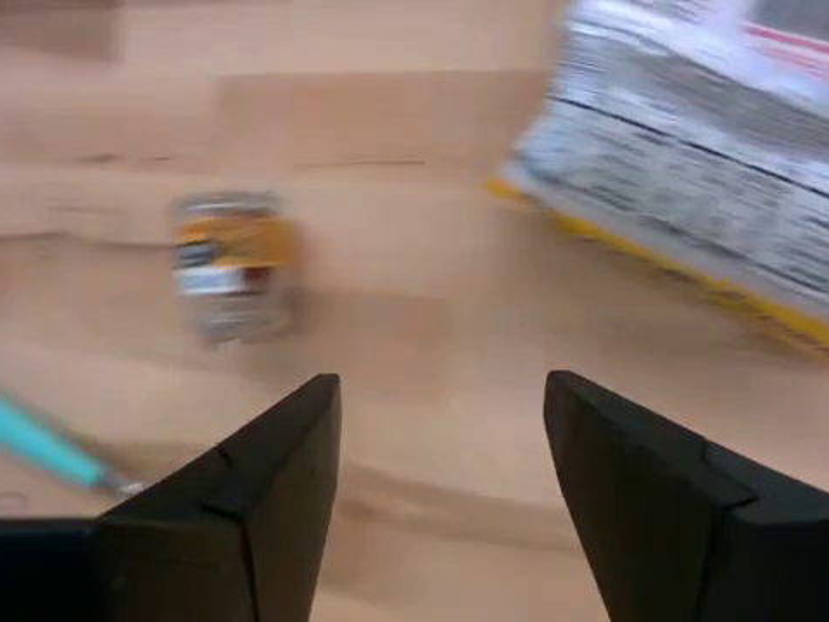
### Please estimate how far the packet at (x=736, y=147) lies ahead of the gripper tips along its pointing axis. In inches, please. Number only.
2.4

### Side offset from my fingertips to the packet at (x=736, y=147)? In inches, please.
3.2 right

